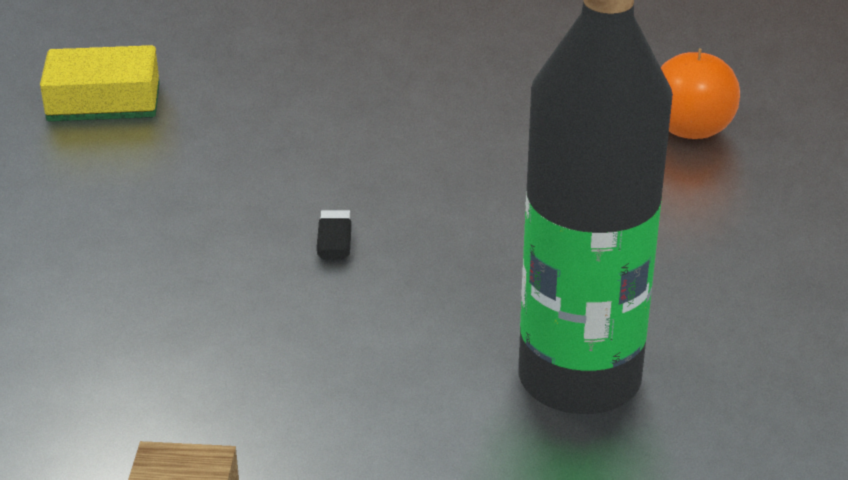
- I'd like to know the distance between the plug at x=334, y=235 and the sponge at x=100, y=83.
Options: 0.29 meters | 0.16 meters | 0.09 meters | 0.51 meters
- 0.29 meters
- Out of the plug at x=334, y=235 and point x=630, y=342, which is closer in?
Options: the plug at x=334, y=235 | point x=630, y=342
- point x=630, y=342
- Estimate depth: the sponge at x=100, y=83.
Options: 2.02 meters | 1.37 meters
- 1.37 meters
